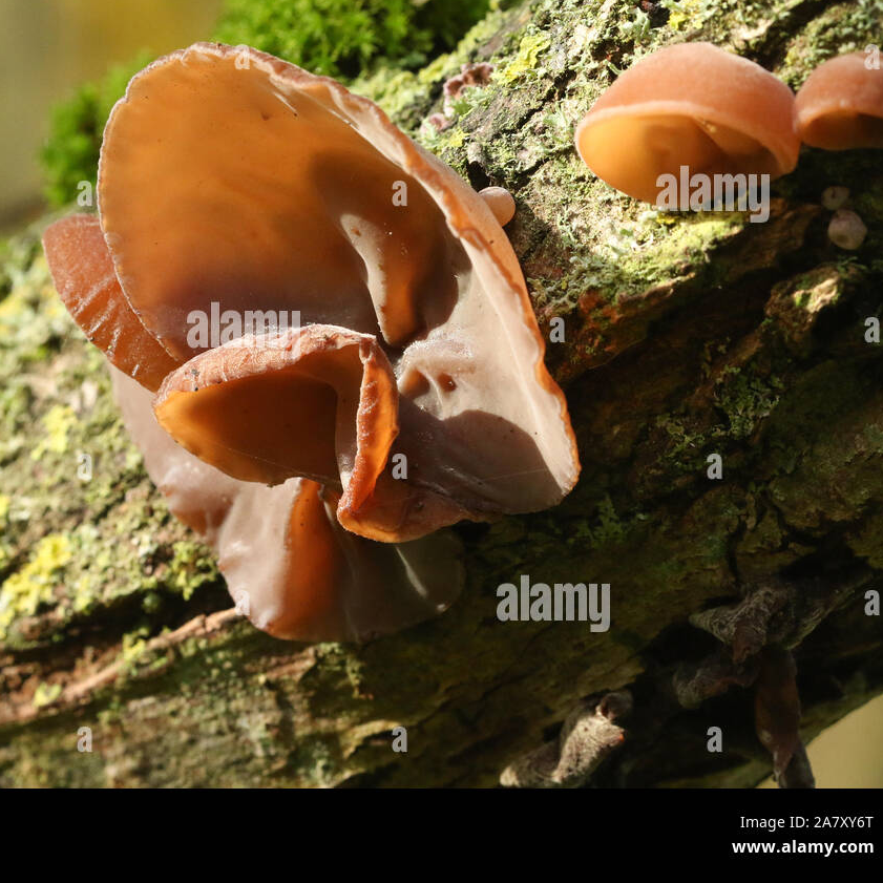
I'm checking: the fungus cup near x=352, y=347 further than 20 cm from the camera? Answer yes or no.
no
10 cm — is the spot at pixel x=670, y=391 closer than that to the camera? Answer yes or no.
no
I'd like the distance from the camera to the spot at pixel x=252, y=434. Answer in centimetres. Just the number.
16.7
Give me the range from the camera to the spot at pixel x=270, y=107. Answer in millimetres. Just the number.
162
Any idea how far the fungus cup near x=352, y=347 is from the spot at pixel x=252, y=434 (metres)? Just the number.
0.018
